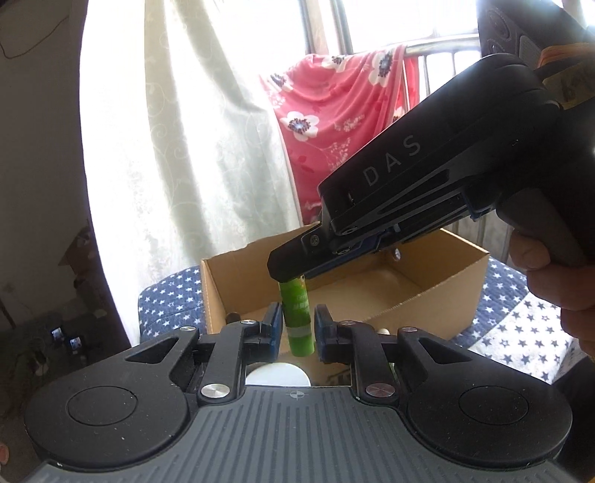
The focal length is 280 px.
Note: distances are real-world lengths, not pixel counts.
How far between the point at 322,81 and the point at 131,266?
136.3 cm

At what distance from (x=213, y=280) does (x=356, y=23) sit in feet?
5.785

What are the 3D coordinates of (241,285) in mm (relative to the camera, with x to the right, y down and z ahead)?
(-79, 57, 394)

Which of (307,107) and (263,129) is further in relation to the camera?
(307,107)

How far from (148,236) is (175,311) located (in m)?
0.233

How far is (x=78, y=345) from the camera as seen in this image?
2.787 ft

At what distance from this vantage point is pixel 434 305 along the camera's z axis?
0.769 feet

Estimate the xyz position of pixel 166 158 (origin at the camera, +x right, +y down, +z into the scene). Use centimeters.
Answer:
(-42.1, -28.0, 80.2)

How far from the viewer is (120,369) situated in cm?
6.2

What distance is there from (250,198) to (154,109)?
0.538m

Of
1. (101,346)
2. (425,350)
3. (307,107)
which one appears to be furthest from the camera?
(307,107)

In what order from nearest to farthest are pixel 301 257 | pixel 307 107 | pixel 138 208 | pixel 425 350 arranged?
1. pixel 425 350
2. pixel 301 257
3. pixel 138 208
4. pixel 307 107

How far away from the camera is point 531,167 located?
0.246 feet

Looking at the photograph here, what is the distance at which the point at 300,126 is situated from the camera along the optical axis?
137.7 centimetres

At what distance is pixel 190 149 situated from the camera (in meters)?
0.824

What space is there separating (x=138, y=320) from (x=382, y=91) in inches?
49.22

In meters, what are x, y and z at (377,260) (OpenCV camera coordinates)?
(0.135, 0.024, 0.456)

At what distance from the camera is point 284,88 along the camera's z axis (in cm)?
142.3

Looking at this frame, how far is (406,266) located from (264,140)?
0.858 meters

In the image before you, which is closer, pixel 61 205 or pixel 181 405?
pixel 181 405

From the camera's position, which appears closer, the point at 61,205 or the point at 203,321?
the point at 203,321

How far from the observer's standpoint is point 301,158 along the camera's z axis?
143.3cm

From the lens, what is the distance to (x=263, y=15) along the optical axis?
137.7 cm
